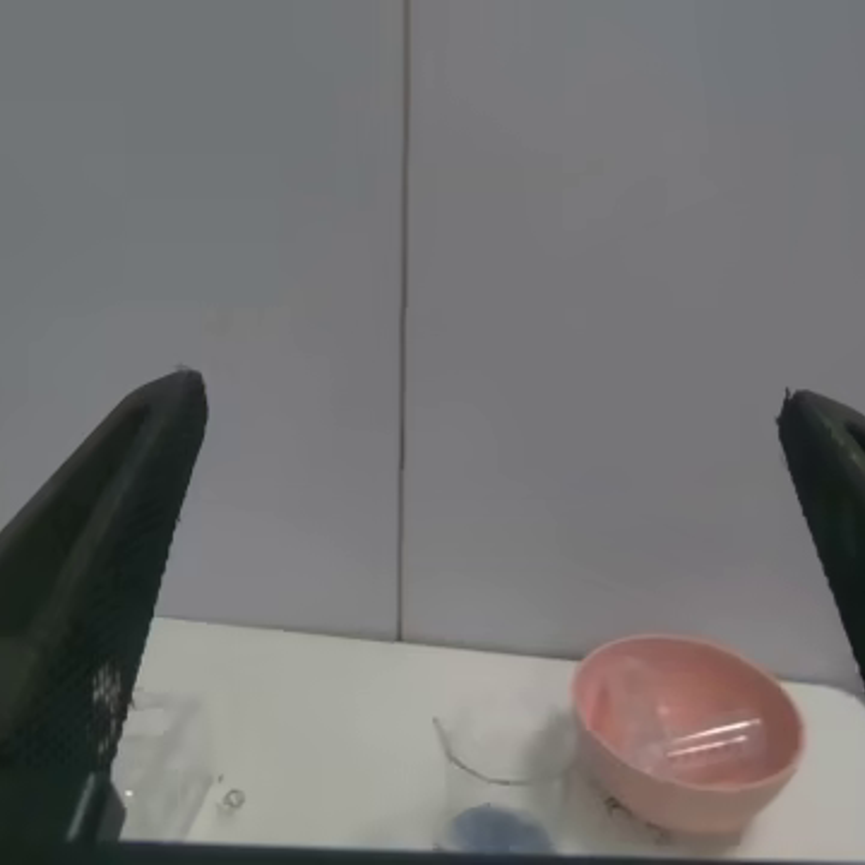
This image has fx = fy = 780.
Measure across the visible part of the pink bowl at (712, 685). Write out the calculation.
Actual span ≈ 14.6 cm
Edges: (580, 735), (803, 735)
Span in the image = 803 − 580 = 223 px
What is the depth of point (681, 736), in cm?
53.2
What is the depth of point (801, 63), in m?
0.483
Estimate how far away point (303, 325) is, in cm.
59.3
